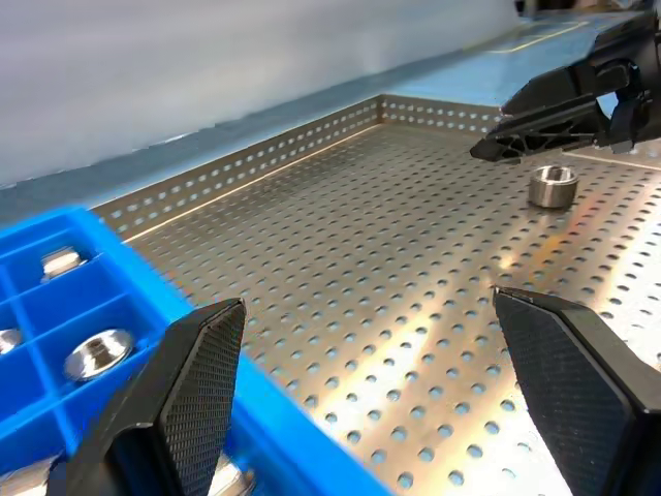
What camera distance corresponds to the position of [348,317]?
26.2cm

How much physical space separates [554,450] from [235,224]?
0.335m

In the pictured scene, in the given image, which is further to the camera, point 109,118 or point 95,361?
point 109,118

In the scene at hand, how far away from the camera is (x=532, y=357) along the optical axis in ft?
0.285

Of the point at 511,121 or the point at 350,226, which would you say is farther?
the point at 350,226

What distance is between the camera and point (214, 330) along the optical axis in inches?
3.33

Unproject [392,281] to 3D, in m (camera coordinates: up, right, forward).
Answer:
(-0.021, 0.043, 0.289)

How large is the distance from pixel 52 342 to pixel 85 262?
82 millimetres

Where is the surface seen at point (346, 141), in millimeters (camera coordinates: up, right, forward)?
(148, 19, 542)

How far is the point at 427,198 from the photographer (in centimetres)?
38.5

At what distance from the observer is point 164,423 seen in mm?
60

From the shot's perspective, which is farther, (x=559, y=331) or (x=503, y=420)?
(x=503, y=420)

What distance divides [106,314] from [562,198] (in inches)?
13.73

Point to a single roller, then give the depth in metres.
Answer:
[553,186], 0.335 metres

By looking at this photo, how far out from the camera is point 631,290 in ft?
0.852

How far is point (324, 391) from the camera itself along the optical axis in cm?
21.6

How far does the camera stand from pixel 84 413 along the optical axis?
0.175m

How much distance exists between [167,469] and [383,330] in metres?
0.197
